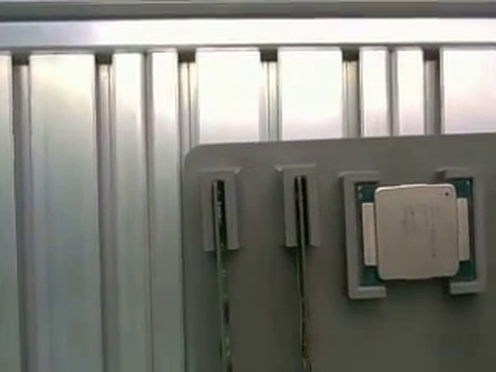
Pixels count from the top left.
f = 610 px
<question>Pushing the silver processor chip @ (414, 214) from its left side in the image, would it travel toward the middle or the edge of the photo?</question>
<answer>the edge</answer>
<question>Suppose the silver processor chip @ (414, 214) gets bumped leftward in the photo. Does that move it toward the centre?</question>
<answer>yes</answer>
